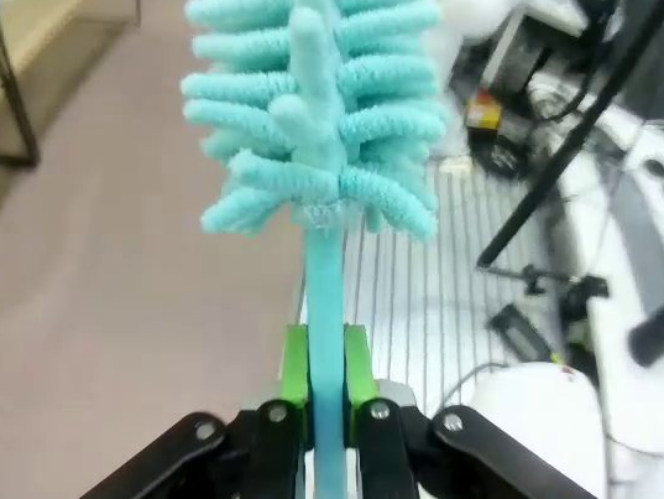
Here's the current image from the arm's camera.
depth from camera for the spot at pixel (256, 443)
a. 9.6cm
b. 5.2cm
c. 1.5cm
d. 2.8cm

a.

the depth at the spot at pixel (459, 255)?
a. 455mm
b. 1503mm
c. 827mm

c.

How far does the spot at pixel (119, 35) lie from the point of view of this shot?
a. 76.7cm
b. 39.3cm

a.

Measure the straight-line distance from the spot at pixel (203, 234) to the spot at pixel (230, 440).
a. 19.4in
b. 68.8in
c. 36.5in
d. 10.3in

a.

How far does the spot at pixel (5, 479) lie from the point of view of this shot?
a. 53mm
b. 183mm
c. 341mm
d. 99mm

c.

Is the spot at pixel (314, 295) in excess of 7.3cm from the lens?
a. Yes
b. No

a.

